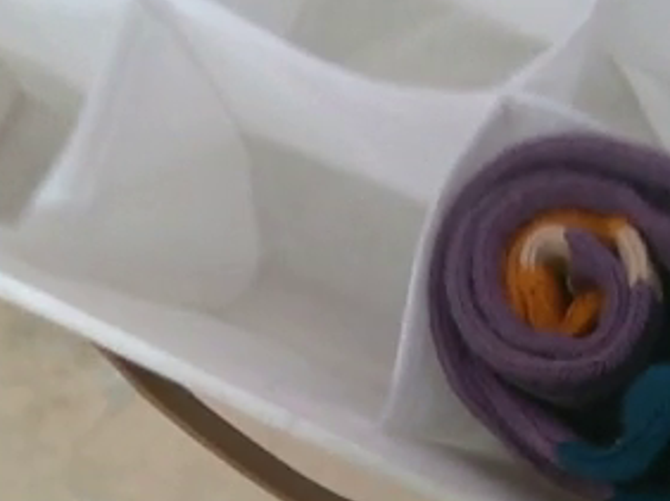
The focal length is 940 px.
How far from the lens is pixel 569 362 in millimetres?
162

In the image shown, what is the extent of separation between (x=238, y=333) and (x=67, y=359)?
0.054 metres

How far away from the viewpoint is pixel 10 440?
10.57 inches

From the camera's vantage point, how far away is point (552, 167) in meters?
0.173

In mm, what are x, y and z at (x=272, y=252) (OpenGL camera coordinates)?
(-17, -1, -271)

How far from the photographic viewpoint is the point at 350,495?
24.4 centimetres

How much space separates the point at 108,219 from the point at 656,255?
121 mm

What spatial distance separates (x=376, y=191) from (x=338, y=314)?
38 millimetres

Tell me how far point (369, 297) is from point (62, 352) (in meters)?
0.090

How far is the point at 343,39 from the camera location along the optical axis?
0.944 feet

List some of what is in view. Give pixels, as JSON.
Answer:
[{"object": "white fabric compartmented tray", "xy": [231, 359]}]

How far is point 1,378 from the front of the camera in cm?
27.5

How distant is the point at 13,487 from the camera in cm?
26.3

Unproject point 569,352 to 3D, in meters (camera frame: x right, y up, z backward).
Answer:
(0.042, -0.018, -0.162)

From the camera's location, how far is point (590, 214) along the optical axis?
169 mm
